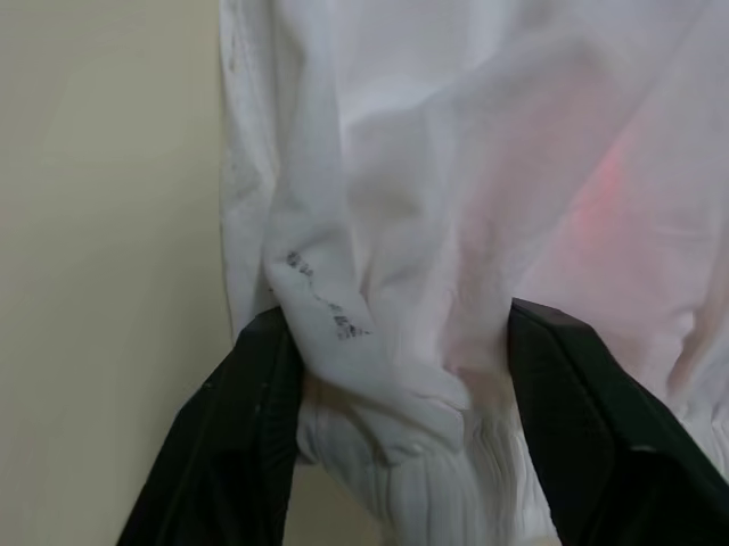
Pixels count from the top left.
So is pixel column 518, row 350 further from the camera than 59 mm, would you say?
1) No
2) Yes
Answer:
2
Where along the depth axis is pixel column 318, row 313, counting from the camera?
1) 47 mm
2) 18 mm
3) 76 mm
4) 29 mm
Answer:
3
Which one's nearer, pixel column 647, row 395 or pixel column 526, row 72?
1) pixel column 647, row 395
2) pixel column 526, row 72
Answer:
1
